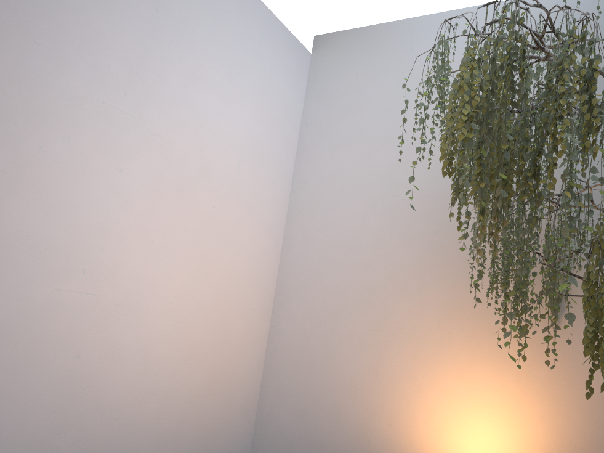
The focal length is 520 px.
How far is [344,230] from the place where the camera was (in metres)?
3.55

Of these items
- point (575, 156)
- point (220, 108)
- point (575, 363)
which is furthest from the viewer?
point (220, 108)

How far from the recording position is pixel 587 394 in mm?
1357

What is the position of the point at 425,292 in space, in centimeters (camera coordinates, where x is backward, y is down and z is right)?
(-308, 40, 74)

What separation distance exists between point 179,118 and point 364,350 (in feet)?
5.55

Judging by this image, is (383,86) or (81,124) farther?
(383,86)

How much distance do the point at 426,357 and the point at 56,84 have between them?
87.8 inches

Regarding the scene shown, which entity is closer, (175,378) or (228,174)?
(175,378)

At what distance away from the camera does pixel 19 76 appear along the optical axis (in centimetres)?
250

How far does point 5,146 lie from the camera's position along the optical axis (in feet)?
7.99

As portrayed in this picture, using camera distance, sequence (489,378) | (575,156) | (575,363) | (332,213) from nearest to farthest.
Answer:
(575,156), (575,363), (489,378), (332,213)

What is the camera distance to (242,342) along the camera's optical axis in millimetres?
3441

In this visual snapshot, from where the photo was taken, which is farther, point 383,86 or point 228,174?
point 383,86

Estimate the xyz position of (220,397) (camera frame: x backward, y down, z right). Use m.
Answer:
(-3.27, 1.03, -0.45)

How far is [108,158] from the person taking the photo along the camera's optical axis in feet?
9.14

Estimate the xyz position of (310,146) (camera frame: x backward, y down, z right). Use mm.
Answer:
(-3934, -577, 57)

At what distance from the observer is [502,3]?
3382 millimetres

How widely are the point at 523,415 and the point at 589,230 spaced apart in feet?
4.86

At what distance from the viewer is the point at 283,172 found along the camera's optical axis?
3855 millimetres

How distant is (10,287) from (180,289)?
82 centimetres

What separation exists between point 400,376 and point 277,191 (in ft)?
5.11

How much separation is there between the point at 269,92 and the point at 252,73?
0.18 m

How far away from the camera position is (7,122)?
2.45 metres
